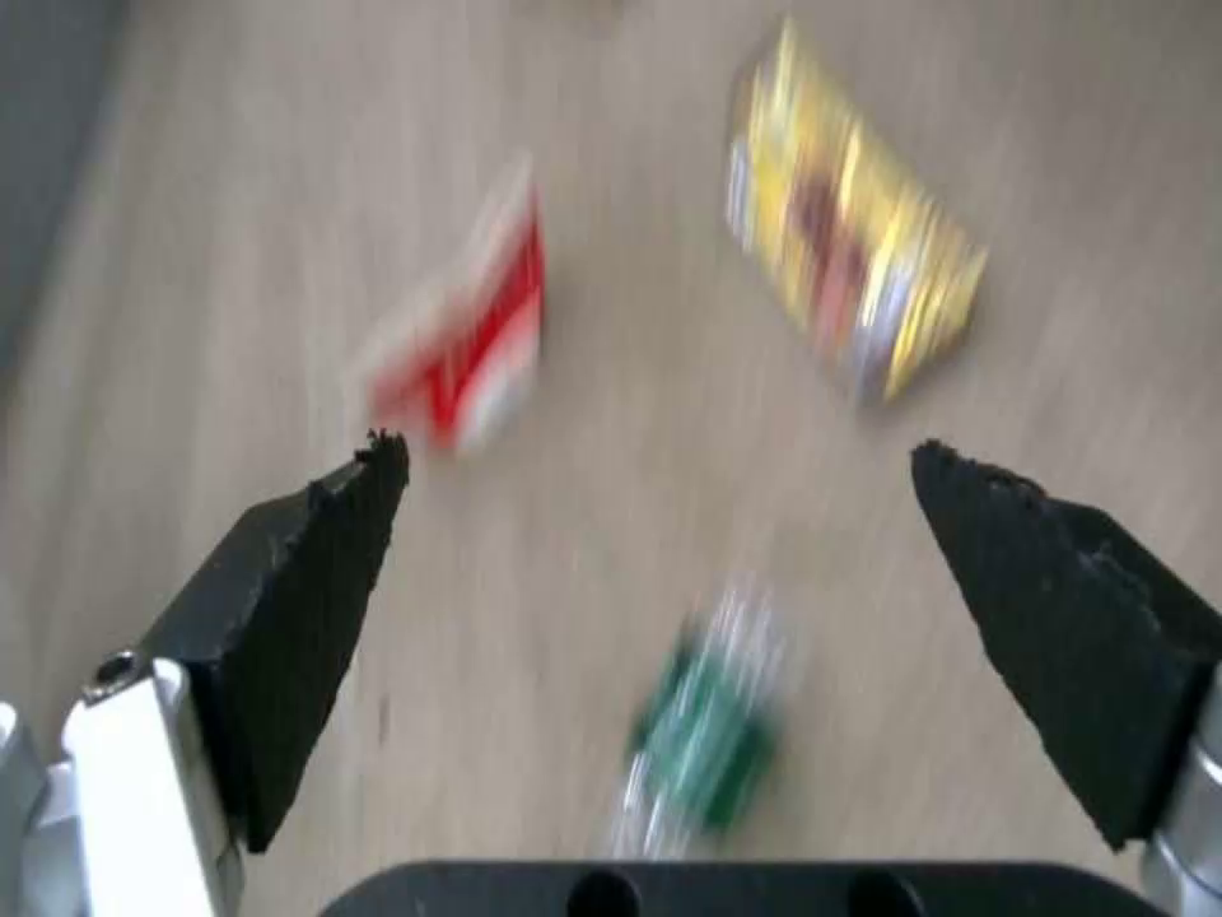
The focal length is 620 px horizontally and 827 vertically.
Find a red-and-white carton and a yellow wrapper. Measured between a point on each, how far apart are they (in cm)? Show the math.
Red-and-white carton: at (465, 336), depth: about 44.3 cm
Yellow wrapper: at (847, 269), depth: about 35.5 cm
Gap in the image plane: about 24.1 cm
Depth gap = 44.3 - 35.5 = 8.8 cm
Straight-line distance = sqrt(gap in the image plane^2 + depth gap^2) = sqrt(24.1^2 + 8.8^2) = 25.7 cm
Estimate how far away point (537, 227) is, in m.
0.46
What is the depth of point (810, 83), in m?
0.40
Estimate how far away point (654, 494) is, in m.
0.37
